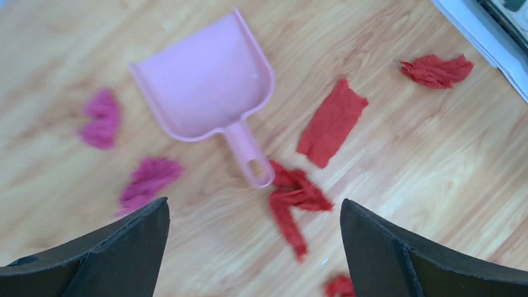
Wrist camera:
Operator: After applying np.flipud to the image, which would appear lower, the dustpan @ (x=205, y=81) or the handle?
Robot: the dustpan
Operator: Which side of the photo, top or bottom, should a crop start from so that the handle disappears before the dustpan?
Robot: bottom
